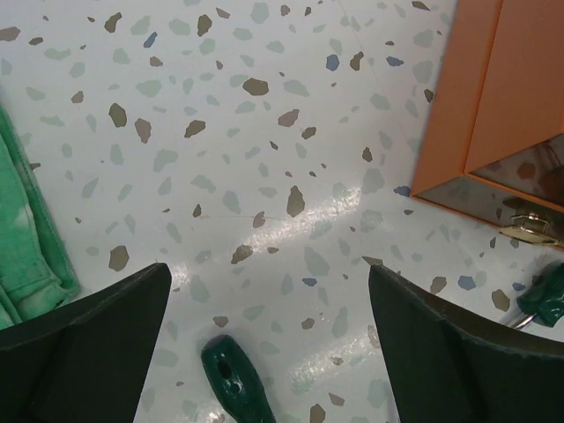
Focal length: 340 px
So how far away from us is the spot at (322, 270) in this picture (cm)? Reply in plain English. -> The spot at (322, 270) lies at roughly 27.0 cm from the camera.
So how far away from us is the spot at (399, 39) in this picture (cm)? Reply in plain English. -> The spot at (399, 39) lies at roughly 30.8 cm from the camera.
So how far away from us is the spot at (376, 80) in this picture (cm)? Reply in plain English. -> The spot at (376, 80) lies at roughly 30.0 cm from the camera.
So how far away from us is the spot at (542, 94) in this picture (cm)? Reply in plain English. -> The spot at (542, 94) lies at roughly 16.4 cm from the camera.
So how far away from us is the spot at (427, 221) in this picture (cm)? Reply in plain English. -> The spot at (427, 221) lies at roughly 28.6 cm from the camera.
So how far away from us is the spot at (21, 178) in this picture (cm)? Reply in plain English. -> The spot at (21, 178) lies at roughly 24.3 cm from the camera.
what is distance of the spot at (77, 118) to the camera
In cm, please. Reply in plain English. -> The spot at (77, 118) sits 26.7 cm from the camera.
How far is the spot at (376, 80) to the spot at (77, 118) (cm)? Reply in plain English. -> Measured in 3D, the distance from the spot at (376, 80) to the spot at (77, 118) is 24.9 cm.
